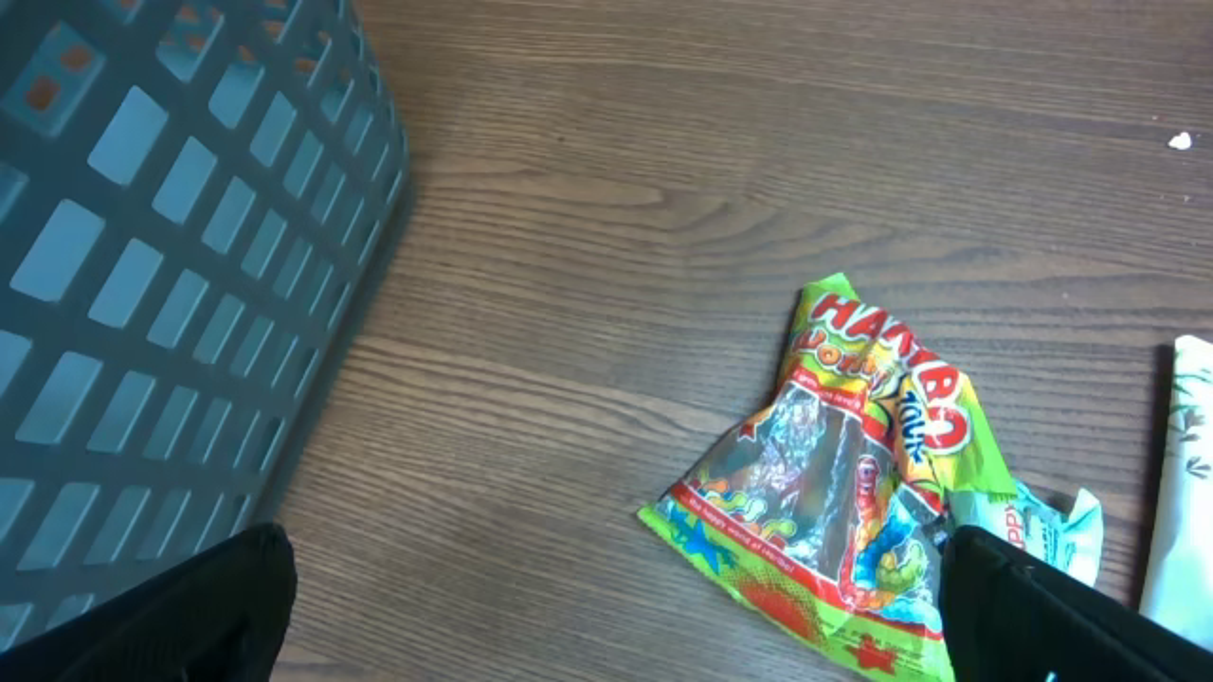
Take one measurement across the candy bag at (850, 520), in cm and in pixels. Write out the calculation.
Physical size ≈ 13.4 cm
Edges: (776, 621), (958, 374)
Size in pixels = √((958 - 776)² + (621 - 374)²) = 307 px
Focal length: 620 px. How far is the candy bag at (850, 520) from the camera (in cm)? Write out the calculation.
Depth = focal length × physical size / size in pixels = 620 × 13.4 / 307 = 27.1 cm
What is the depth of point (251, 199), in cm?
22.4
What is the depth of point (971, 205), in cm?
34.1
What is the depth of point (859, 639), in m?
0.252
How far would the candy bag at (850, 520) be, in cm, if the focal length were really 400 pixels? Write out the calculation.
Depth = focal length × physical size / size in pixels = 400 × 13.4 / 307 = 17.5 cm
